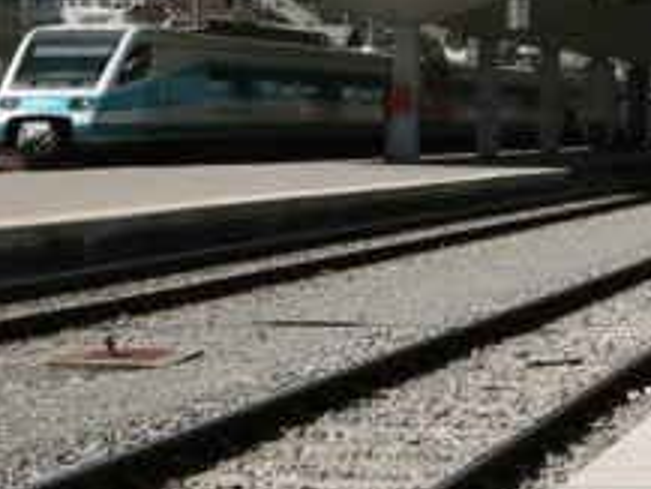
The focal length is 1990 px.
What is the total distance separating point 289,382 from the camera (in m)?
11.3

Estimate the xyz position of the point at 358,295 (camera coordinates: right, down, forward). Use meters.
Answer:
(0.29, 0.44, 17.32)

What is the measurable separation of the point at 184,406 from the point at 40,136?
29.5 meters

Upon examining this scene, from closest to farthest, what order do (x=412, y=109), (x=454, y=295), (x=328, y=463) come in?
(x=328, y=463), (x=454, y=295), (x=412, y=109)

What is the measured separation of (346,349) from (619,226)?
1556 centimetres

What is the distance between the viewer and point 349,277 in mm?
19251

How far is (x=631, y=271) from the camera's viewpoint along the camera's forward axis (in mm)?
18619

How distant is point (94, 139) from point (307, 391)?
29534mm

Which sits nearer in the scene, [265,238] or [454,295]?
[454,295]

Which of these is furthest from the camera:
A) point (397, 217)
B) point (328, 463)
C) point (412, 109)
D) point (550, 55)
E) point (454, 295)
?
point (550, 55)

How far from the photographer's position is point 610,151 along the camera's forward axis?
68.7 m

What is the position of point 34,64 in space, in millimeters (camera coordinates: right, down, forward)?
(-5664, -3527, 39576)

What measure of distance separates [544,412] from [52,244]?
10952mm

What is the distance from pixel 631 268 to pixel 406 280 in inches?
84.1

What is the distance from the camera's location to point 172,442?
843cm

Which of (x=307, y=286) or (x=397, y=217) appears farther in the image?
(x=397, y=217)

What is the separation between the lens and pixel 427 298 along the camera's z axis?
16.9 meters

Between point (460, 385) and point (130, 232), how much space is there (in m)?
10.9

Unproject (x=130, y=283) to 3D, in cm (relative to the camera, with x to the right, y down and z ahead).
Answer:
(-180, 36, 1882)

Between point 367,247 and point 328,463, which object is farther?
point 367,247

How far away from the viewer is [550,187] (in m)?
40.2

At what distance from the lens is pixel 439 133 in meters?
57.7

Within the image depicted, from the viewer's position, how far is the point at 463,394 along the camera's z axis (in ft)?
35.5
